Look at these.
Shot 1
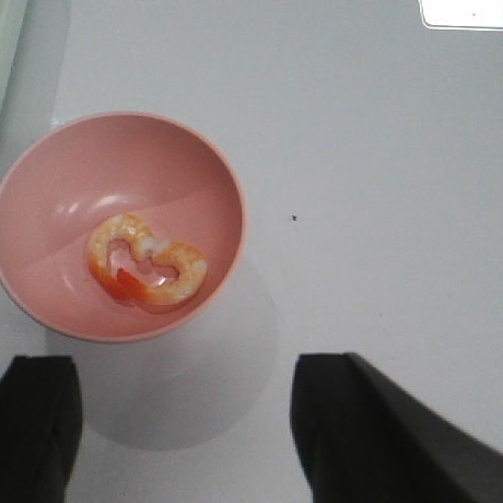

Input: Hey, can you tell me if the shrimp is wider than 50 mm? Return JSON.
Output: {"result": false}
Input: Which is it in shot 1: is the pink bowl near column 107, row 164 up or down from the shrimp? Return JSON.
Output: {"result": "up"}
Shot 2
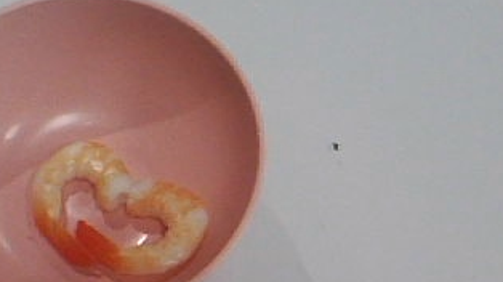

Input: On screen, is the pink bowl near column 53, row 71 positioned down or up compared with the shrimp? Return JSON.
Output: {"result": "up"}
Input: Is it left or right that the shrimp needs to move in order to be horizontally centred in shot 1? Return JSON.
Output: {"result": "right"}
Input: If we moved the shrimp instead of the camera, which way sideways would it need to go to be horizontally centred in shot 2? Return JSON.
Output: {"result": "right"}
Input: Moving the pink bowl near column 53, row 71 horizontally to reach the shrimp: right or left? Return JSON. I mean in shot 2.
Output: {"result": "right"}
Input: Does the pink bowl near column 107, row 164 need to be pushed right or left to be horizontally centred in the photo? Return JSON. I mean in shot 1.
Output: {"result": "right"}
